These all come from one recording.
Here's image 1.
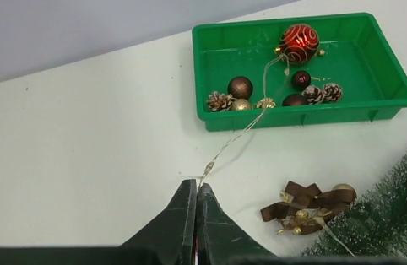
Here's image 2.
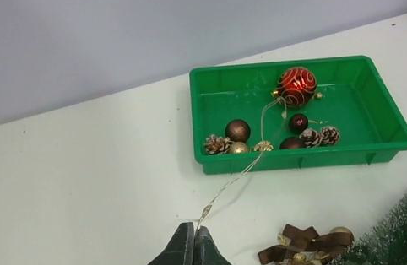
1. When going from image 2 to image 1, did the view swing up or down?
down
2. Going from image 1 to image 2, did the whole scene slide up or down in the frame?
down
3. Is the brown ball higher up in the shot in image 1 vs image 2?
yes
